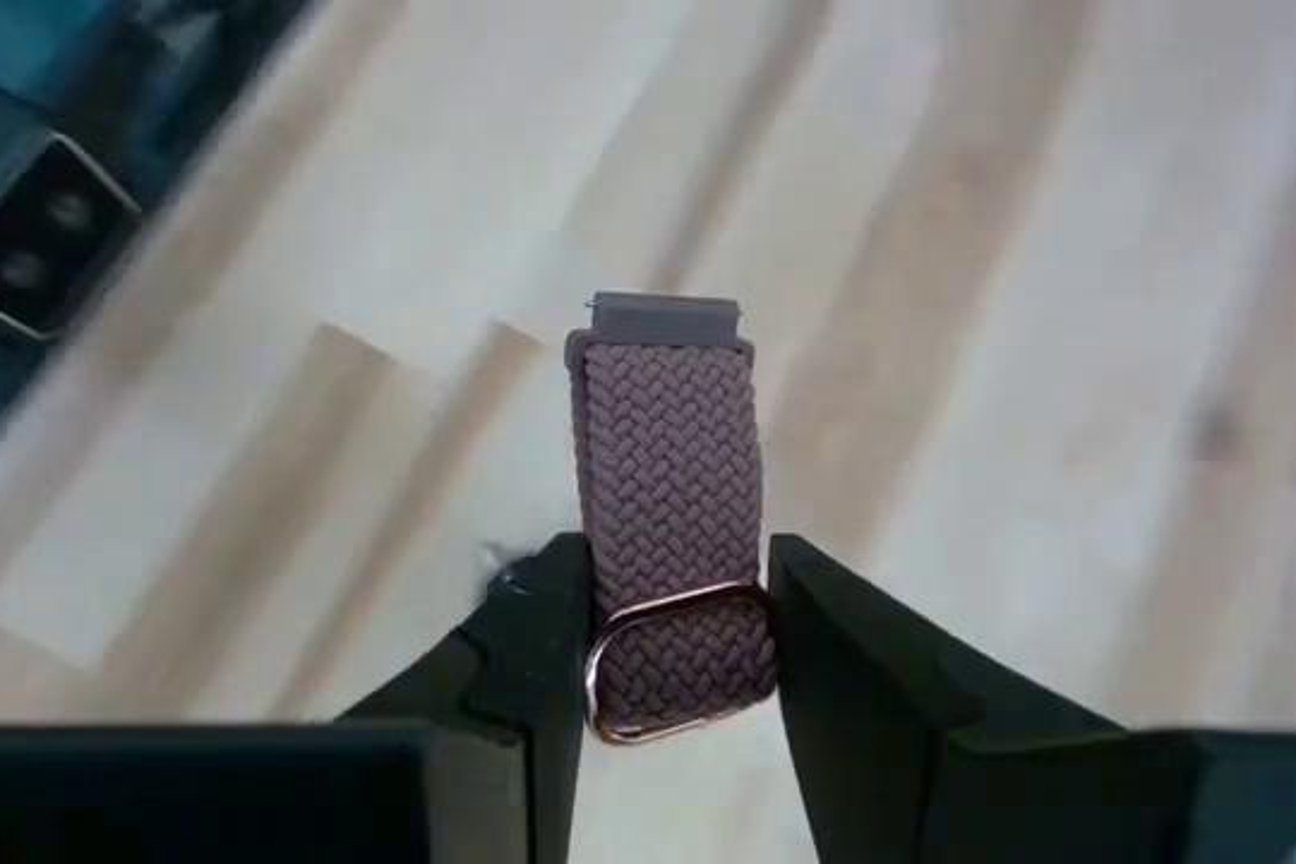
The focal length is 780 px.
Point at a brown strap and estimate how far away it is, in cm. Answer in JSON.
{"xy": [668, 457], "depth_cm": 9.6}
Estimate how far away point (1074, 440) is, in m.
0.252
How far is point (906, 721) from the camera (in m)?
0.063
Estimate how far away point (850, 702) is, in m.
0.073
